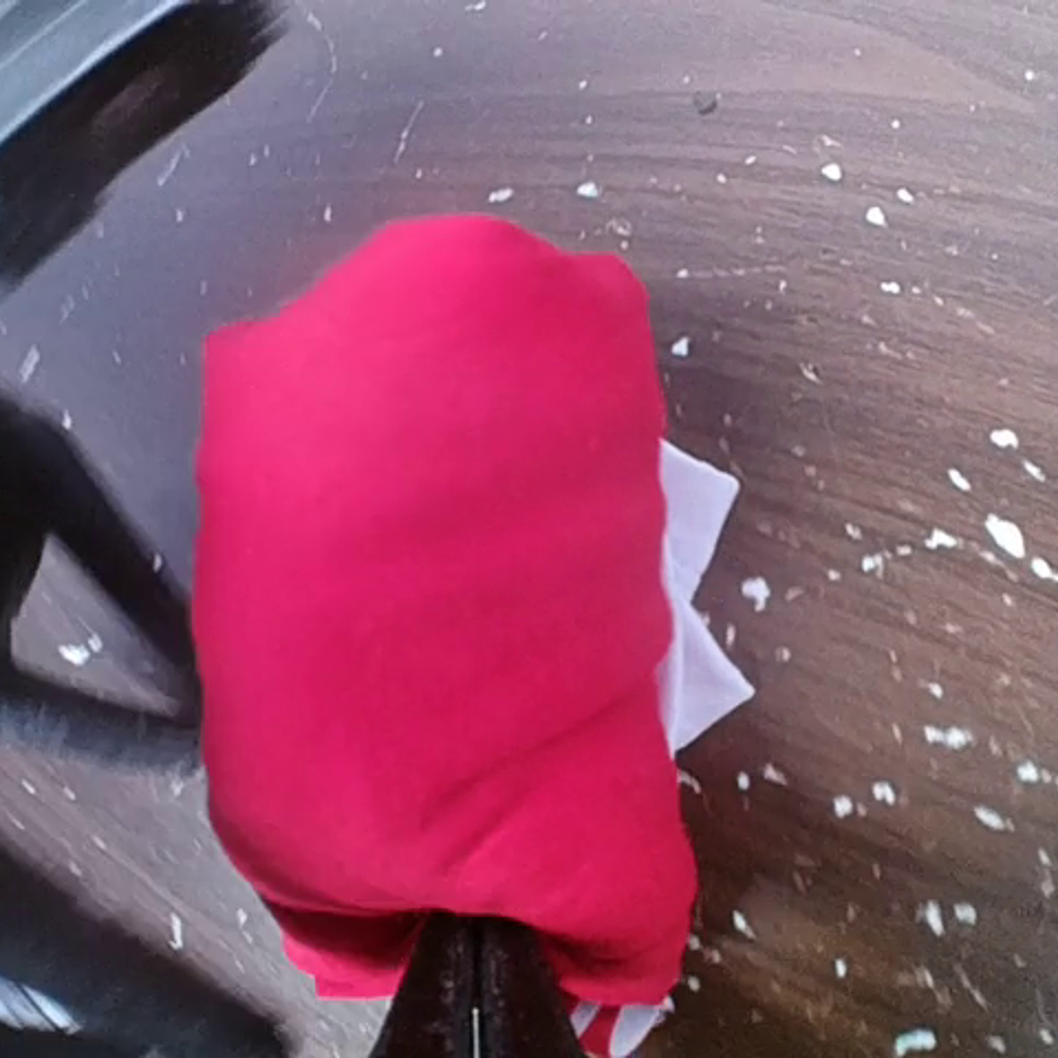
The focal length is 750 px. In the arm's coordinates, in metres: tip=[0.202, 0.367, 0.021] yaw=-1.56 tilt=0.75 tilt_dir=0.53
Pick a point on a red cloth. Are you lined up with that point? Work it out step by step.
Red cloth: pixel (435, 622)
Going straight down, the gripper lands at: (532, 889)
Error right in the picture ≈ 0.008 m (measured parallel to the ground, though from here the point appears left of the landing spot)
Error up in the picture ≈ 0.039 m
Picture right, in the arm's axes = (cos(yaw), sin(yaw)) = (cos(-1.56), sin(-1.56)) = (0.011, -1.000)
Picture up, in the arm's axes = (-sin(yaw), cos(yaw)) = (1.000, 0.011)
Move = error right × picture right + error up × picture up = 0.008 × (0.011, -1.000) + 0.039 × (1.000, 0.011) = (0.039, -0.008) m
New position = tip + move = (0.202, 0.367) + (0.039, -0.008) = (0.241, 0.359) m
Distance to move = √(0.039² + (-0.008)²) = 0.040 m
Lined up (within 0.02 m)? 0.040 ≥ 0.02, so no
